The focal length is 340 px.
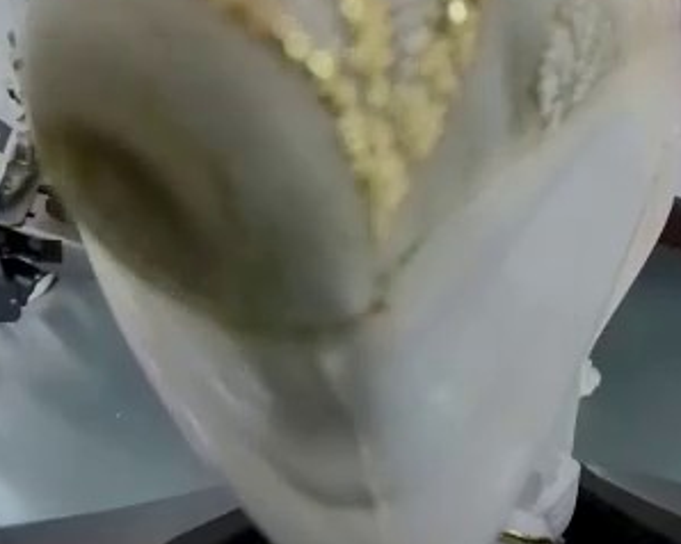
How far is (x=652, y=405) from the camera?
0.276 metres

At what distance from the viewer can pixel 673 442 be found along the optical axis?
23.6 cm

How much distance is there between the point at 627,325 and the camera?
0.368 metres

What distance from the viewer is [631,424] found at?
276mm

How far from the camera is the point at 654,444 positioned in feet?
0.807

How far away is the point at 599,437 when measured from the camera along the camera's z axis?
285mm

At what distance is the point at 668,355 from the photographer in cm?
30.7

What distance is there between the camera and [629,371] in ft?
1.052

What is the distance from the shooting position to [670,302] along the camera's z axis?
35.7cm
